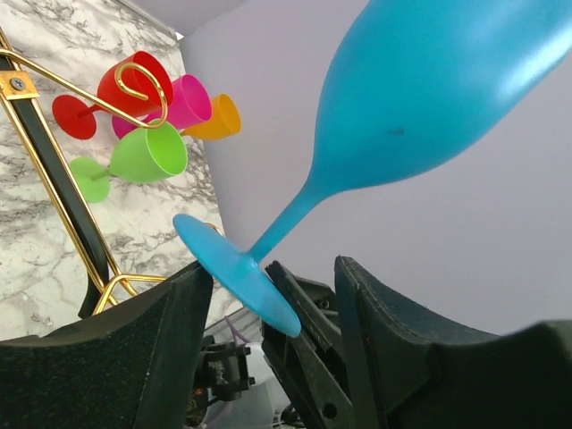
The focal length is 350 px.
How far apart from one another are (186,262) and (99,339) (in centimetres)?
68.8

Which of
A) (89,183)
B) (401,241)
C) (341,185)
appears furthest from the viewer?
(401,241)

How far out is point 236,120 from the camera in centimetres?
73.5

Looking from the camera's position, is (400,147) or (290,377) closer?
(400,147)

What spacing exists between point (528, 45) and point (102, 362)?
137mm

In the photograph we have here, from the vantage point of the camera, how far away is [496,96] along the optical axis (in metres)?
0.110

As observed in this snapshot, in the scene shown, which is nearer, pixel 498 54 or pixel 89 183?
pixel 498 54

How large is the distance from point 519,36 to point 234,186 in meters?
0.840

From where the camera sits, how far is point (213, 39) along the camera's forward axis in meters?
0.923

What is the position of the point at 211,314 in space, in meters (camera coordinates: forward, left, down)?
(0.757, 0.169, 0.205)

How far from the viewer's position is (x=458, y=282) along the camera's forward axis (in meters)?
0.724

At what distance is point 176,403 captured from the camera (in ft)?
0.325

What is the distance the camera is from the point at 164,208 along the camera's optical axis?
2.316ft

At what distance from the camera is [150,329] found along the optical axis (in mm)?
82

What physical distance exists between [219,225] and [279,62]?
0.429m

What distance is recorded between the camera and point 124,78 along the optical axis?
1.555 feet

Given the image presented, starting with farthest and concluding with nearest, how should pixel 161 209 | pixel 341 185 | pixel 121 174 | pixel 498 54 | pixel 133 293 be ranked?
pixel 161 209 > pixel 121 174 > pixel 133 293 > pixel 341 185 > pixel 498 54

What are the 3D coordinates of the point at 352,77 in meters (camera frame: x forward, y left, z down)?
(0.121, -0.022, -0.049)

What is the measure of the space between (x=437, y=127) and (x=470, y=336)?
7.7cm

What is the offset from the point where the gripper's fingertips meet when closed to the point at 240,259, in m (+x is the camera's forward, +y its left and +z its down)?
(0.003, 0.014, -0.001)

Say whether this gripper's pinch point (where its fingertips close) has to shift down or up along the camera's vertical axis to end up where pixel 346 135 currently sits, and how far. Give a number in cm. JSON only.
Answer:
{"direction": "up", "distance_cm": 4.9}

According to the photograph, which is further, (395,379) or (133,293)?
(133,293)

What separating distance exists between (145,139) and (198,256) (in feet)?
1.267

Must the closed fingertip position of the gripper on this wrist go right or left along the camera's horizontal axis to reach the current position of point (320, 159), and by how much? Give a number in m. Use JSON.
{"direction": "right", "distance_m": 0.019}

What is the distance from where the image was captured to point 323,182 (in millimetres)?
140

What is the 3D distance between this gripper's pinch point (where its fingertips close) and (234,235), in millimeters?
785

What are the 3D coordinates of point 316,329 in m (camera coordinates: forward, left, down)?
(0.178, -0.014, 0.056)
